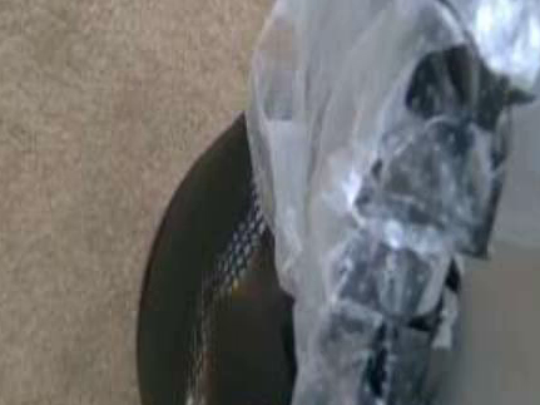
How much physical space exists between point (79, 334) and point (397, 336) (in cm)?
30.9

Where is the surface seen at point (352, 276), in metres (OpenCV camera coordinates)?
(0.012, 0.008, 0.086)

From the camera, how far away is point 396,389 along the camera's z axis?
87 millimetres

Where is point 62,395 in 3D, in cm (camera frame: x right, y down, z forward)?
(-12.5, 8.7, 35.2)

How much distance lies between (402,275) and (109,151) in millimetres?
320

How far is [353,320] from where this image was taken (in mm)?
85

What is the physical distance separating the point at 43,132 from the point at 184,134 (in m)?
0.088

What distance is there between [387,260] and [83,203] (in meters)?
0.315

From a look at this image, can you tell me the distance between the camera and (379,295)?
85mm

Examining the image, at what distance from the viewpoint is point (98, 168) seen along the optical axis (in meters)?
0.378

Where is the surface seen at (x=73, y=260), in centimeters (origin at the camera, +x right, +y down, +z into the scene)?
(-12.1, 2.7, 36.6)

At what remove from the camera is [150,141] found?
0.389m

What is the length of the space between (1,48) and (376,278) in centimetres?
35.1

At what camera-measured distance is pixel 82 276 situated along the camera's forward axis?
1.198ft

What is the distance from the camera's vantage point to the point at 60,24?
387 mm

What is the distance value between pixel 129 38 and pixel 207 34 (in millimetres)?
51

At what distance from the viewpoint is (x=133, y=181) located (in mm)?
382

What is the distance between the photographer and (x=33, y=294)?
0.357 metres
